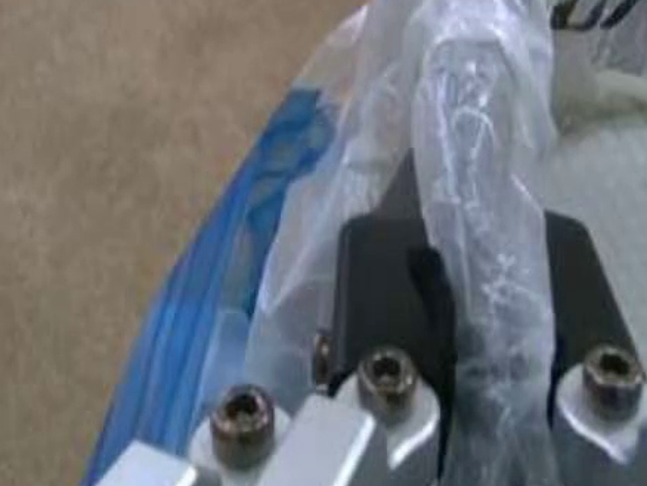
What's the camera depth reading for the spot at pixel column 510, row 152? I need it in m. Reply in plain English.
Maybe 0.102 m.
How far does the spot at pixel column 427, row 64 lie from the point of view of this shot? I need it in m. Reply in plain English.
0.107 m or so.
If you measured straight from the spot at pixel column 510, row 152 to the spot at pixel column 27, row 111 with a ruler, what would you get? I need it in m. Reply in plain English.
My estimate is 0.671 m.
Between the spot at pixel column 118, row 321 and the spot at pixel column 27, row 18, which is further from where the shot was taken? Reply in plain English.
I think the spot at pixel column 27, row 18.
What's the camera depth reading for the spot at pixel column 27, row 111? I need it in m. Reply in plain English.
Somewhere near 0.693 m.
